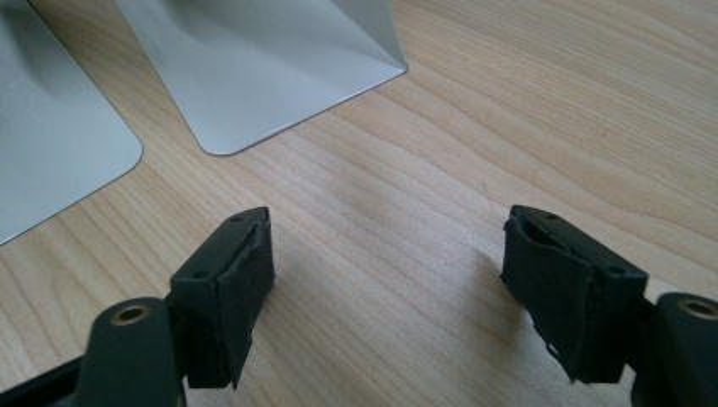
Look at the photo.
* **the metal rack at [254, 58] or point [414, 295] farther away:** metal rack at [254, 58]
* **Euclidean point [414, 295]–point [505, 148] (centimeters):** 6.5
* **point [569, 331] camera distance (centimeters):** 6.9
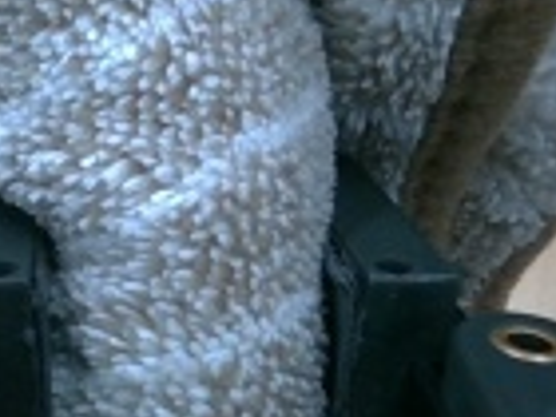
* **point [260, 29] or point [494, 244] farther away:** point [494, 244]
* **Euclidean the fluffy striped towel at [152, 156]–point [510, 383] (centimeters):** 3.6
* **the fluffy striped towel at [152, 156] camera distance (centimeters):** 8.0
